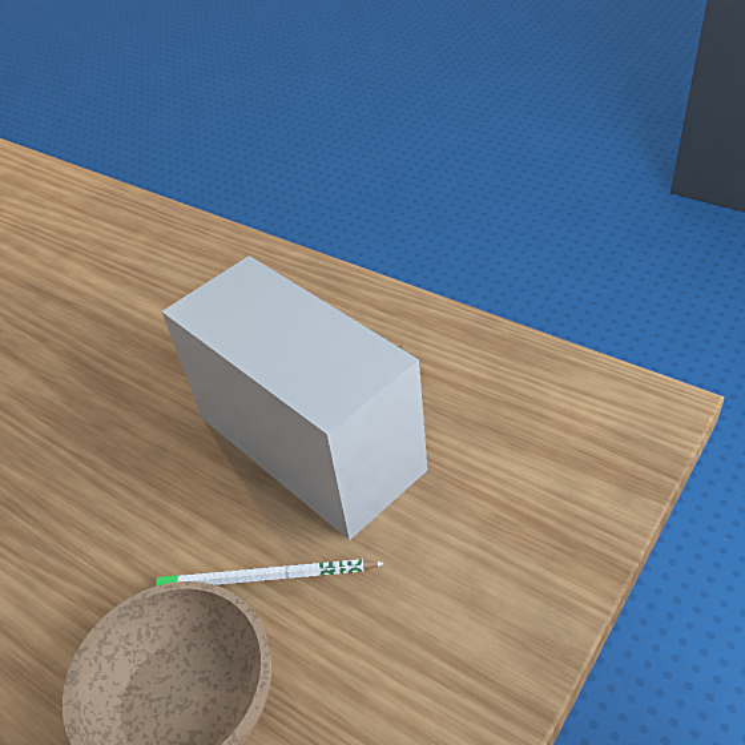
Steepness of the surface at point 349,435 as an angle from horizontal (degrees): 90
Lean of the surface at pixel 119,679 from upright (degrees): 47
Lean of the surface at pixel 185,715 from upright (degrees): 90
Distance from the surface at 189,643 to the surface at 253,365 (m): 0.159
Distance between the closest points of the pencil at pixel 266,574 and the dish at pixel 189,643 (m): 0.019
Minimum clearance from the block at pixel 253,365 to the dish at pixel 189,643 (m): 0.075
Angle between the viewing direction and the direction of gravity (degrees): 44
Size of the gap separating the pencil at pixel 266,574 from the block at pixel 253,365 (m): 0.016
